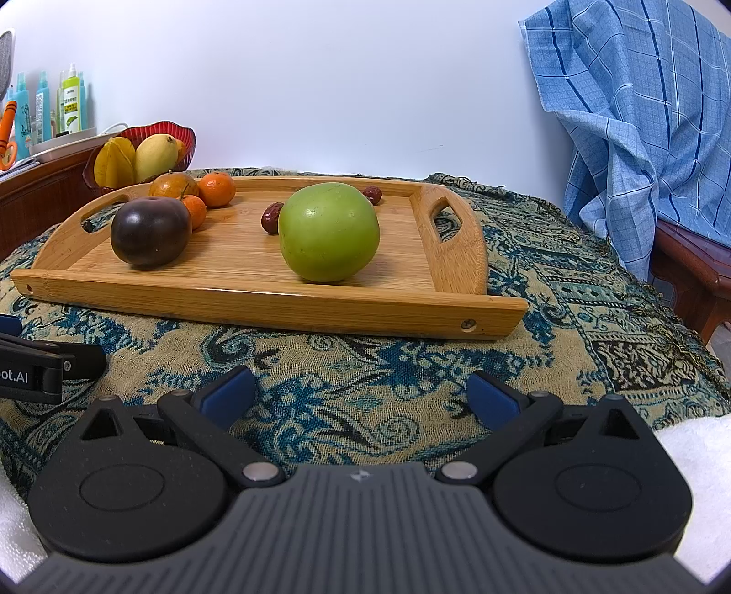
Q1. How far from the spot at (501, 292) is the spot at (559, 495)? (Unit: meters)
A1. 0.197

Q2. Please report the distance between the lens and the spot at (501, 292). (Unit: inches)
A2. 8.9

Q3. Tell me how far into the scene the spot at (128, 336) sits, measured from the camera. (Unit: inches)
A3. 6.6

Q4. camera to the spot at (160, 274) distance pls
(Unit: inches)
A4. 8.3

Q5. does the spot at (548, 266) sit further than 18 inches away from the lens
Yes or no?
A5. no

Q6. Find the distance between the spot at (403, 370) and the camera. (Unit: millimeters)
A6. 164

